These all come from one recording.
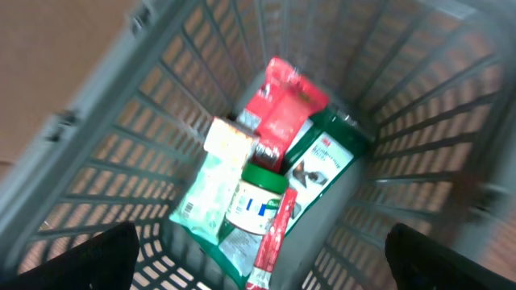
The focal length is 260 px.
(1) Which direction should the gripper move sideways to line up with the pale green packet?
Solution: left
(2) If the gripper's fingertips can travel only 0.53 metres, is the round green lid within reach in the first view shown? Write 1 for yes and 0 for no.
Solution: 1
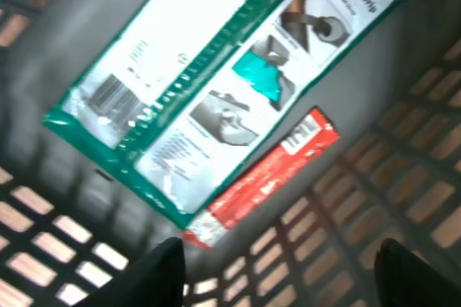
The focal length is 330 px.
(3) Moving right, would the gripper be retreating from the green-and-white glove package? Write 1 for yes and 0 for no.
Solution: 1
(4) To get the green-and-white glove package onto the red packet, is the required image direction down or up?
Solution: down
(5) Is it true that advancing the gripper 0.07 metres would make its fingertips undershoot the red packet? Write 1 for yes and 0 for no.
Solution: 1
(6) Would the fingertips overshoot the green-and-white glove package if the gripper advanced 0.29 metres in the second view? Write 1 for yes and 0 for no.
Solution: 1
